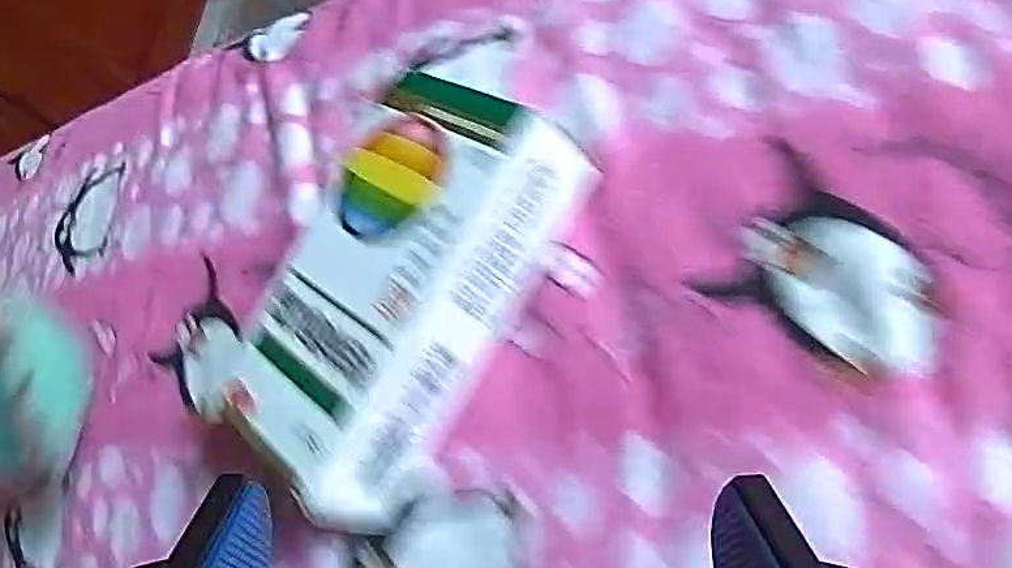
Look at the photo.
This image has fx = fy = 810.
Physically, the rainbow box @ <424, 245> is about 10.3 cm in length.
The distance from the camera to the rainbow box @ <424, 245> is 18.2 cm.
